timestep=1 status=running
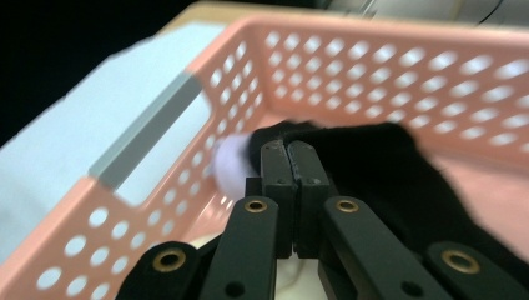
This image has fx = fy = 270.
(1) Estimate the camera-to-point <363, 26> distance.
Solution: 6.0 inches
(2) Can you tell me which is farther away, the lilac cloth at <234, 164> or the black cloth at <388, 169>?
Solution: The lilac cloth
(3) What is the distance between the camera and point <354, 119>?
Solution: 8.0 inches
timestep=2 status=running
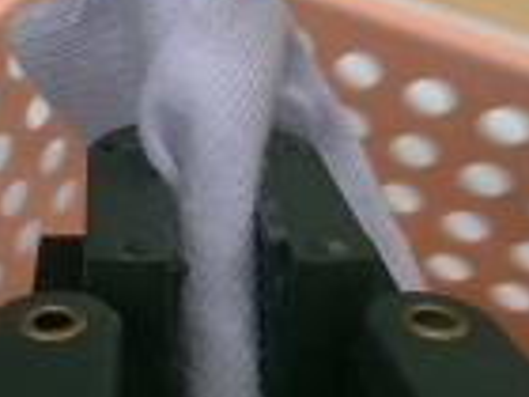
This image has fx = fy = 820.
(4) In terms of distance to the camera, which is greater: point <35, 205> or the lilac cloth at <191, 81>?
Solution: Point <35, 205>
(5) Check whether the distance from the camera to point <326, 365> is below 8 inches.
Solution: Yes
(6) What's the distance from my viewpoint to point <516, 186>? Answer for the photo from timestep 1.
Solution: 6.3 inches
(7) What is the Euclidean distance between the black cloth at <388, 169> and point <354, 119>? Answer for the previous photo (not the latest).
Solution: 3.1 inches
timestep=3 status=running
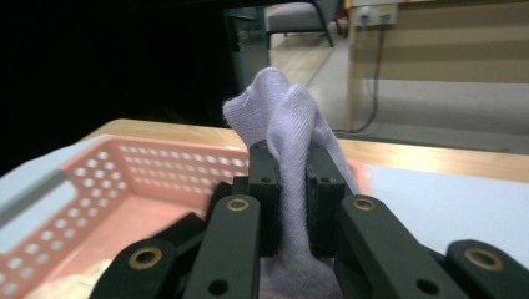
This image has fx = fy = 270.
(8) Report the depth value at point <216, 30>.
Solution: 52.2 inches
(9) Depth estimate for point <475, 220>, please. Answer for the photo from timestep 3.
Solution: 9.8 inches
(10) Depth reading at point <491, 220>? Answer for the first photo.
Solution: 6.0 inches
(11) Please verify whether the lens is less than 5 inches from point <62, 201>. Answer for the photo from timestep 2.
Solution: No
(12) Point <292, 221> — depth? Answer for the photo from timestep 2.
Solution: 3.4 inches
